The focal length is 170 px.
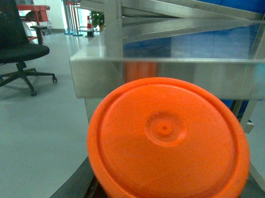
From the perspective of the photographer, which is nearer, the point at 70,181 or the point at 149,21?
the point at 70,181

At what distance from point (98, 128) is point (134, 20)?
2.279 ft

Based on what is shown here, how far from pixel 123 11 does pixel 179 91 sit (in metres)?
0.680

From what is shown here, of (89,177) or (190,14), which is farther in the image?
(190,14)

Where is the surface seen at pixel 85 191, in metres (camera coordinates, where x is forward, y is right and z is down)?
(0.061, -0.019, 0.033)

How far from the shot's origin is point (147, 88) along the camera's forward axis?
65mm

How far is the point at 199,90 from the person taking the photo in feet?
0.214

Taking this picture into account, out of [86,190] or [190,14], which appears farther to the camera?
[190,14]

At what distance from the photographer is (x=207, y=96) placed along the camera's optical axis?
0.211 ft

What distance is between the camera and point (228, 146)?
2.38 inches

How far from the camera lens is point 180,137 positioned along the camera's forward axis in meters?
0.063

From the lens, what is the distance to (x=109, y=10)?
2.036 ft

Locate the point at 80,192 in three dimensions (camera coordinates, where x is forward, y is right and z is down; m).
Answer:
(0.061, -0.020, 0.033)

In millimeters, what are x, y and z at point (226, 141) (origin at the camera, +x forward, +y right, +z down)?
(61, 33, 14)

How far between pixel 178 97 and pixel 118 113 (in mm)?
24

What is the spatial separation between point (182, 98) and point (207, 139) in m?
0.018

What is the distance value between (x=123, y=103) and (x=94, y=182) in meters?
0.033

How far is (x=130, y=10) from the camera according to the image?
641 millimetres

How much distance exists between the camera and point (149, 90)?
0.065m

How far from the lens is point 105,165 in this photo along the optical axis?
0.198 ft
